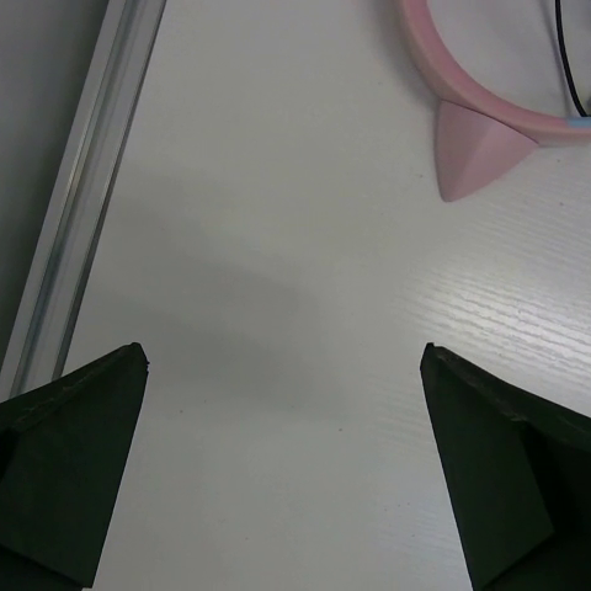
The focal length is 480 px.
How far is the headphones from my fingertips?
0.161 metres
